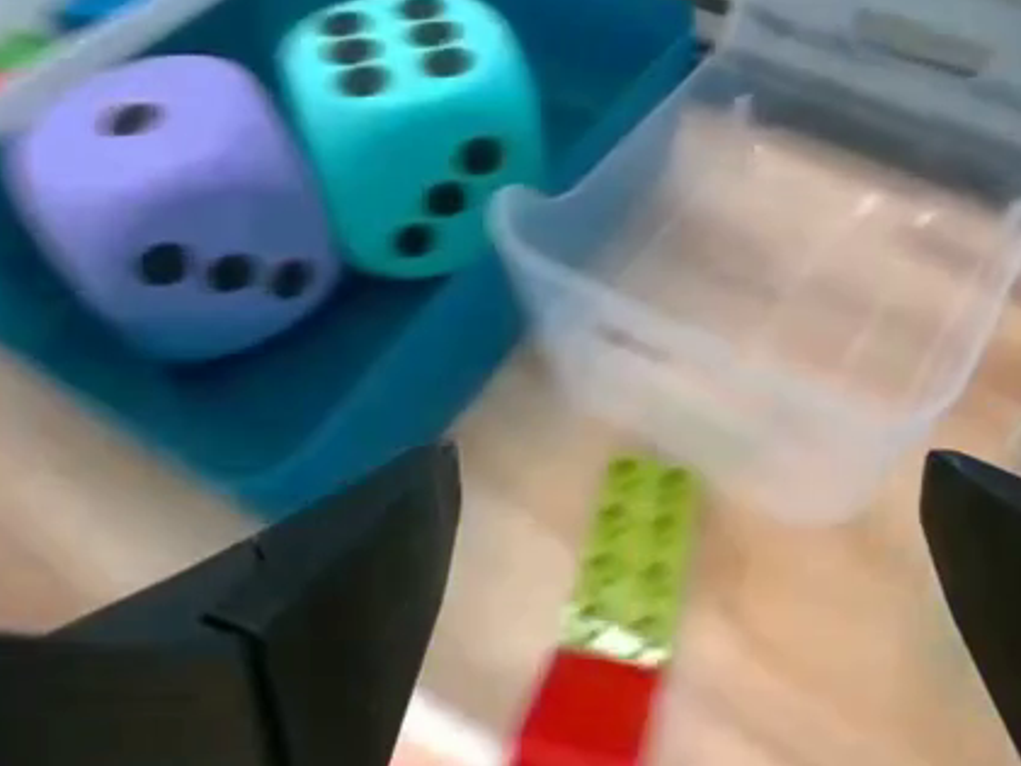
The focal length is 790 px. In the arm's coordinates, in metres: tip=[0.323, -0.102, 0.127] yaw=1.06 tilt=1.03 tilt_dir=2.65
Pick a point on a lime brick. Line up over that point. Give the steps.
Lime brick: at (631, 556)
Spot straight below the gripper: (676, 724)
Gap right in the image ~ -0.012 m
Gap up in the image ~ 0.047 m
Image right, in the arm's axes = (cos(yaw), sin(yaw)) = (cos(1.06), sin(1.06)) = (0.489, 0.872)
Image up, in the arm's axes = (-sin(yaw), cos(yaw)) = (-0.872, 0.489)
Move = gap right * image right + gap up * image up = -0.012 * (0.489, 0.872) + 0.047 * (-0.872, 0.489) = (-0.047, 0.013) m
Target = tip + move = (0.323, -0.102) + (-0.047, 0.013) = (0.276, -0.089) m
Length of the move = sqrt((-0.047)**2 + 0.013**2) = 0.049 m
Lined up before moving (within 0.02 m)? 0.049 >= 0.02, so no
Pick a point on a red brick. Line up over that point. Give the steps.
Red brick: at (575, 716)
Spot straight below the gripper: (676, 724)
Gap right in the image ~ -0.028 m
Gap up in the image ~ 0.001 m
Image right, in the arm's axes = (cos(yaw), sin(yaw)) = (cos(1.06), sin(1.06)) = (0.489, 0.872)
Image up, in the arm's axes = (-sin(yaw), cos(yaw)) = (-0.872, 0.489)
Move = gap right * image right + gap up * image up = -0.028 * (0.489, 0.872) + 0.001 * (-0.872, 0.489) = (-0.015, -0.024) m
Target = tip + move = (0.323, -0.102) + (-0.015, -0.024) = (0.308, -0.126) m
Length of the move = sqrt((-0.015)**2 + (-0.024)**2) = 0.028 m
Lined up before moving (within 0.02 m)? 0.028 >= 0.02, so no
